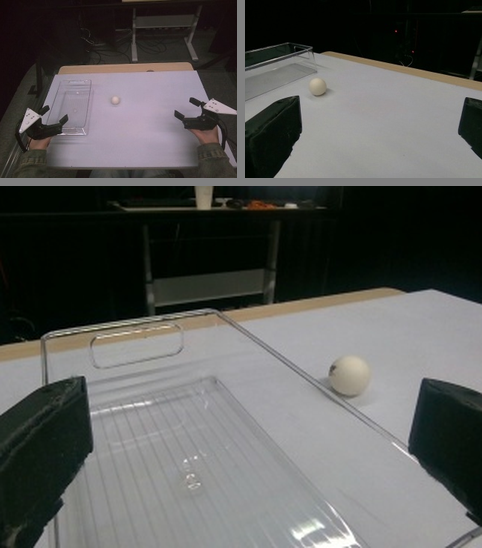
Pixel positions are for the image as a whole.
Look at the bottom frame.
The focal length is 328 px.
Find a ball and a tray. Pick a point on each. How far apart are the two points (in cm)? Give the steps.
Ball: pixel (350, 373), depth: about 32.0 cm
Tray: pixel (204, 435), depth: about 28.7 cm
Difference in the image plane: about 15.1 cm
Depth difference = 32.0 - 28.7 = 3.3 cm
Straight-line distance = sqrt(difference in the image plane^2 + depth difference^2) = sqrt(15.1^2 + 3.3^2) = 15.5 cm
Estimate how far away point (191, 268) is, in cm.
189.6
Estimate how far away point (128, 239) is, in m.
1.59
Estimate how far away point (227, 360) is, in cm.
40.8
